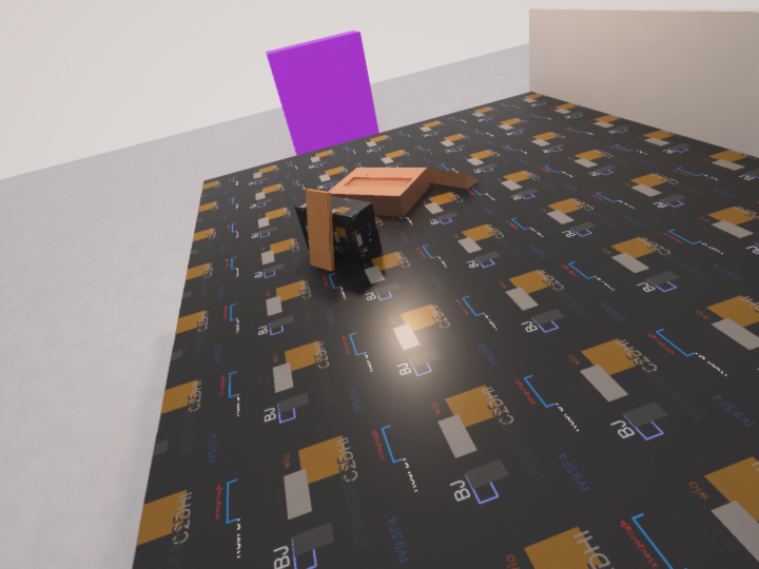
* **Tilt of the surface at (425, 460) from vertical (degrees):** 90
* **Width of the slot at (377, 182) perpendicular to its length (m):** 0.045
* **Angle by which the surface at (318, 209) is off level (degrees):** 73
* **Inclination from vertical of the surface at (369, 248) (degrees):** 0
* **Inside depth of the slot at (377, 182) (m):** 0.005
